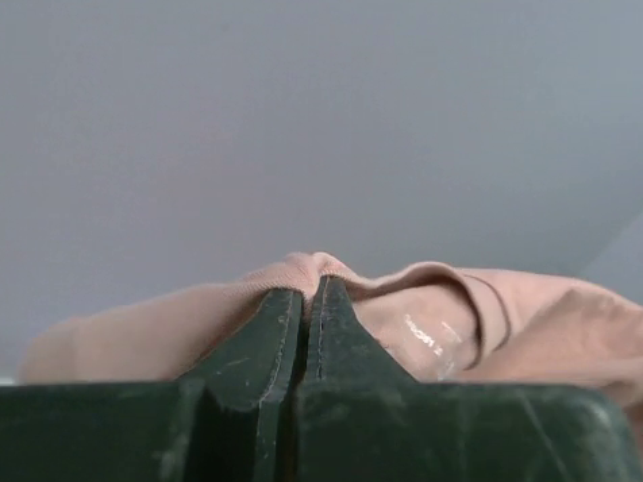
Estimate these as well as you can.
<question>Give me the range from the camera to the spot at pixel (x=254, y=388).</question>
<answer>Approx. 7.2 centimeters</answer>
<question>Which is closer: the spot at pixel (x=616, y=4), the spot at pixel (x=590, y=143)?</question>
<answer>The spot at pixel (x=616, y=4)</answer>
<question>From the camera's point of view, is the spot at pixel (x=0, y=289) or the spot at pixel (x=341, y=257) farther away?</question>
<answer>The spot at pixel (x=341, y=257)</answer>
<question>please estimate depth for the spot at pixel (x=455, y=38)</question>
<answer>Approx. 44.9 centimeters</answer>
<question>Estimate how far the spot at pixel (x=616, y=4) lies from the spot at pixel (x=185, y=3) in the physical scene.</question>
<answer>Approx. 38.5 centimeters</answer>
